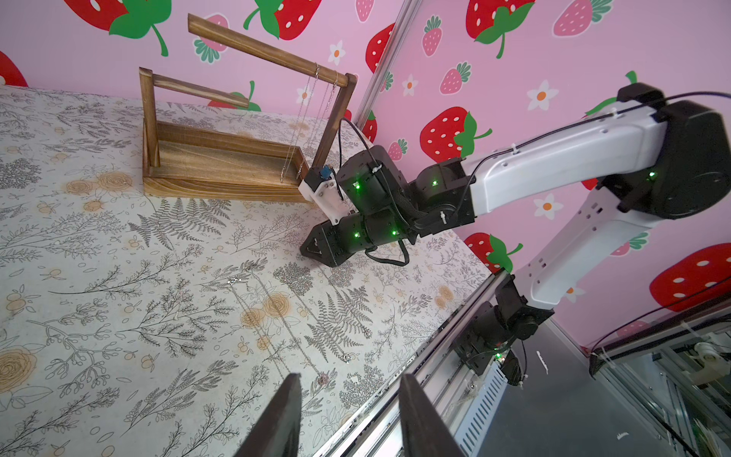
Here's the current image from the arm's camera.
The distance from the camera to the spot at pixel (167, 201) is 0.408 m.
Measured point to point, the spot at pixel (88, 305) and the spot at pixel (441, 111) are 0.877 m apart.
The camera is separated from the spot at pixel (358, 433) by 0.327 m.
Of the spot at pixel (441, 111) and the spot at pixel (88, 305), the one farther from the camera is the spot at pixel (441, 111).
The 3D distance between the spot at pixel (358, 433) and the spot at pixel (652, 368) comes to 0.936 m.
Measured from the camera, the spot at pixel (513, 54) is 0.643 m away.
